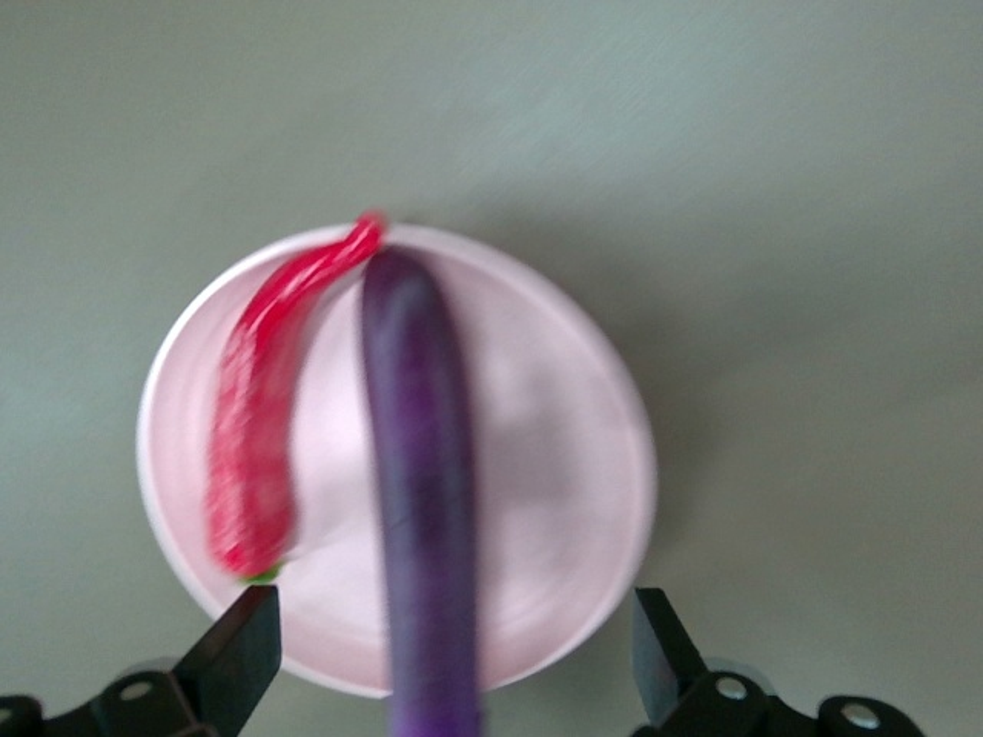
To be in line with the purple eggplant, the fingertips should slide 0.7 in left.
Aligning the TCP with the pink plate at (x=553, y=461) requires a shift to the right.
For the fingertips to be even with the red chili pepper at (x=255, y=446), the arm must advance 2.7 in.
The axial distance from the jaws to the purple eggplant is 2.0 in.
Measured against the claw, the red chili pepper lies left.
